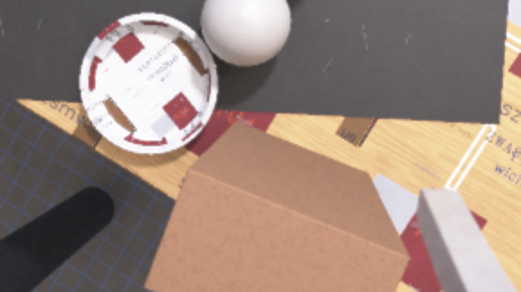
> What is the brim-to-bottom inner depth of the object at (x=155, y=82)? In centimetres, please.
1.5 cm.
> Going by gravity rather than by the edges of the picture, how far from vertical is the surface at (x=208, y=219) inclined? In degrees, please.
90°.
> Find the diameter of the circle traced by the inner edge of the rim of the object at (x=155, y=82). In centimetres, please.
10.3 cm.
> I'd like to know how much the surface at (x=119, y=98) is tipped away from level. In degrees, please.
0°.
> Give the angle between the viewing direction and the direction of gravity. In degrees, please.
11°.
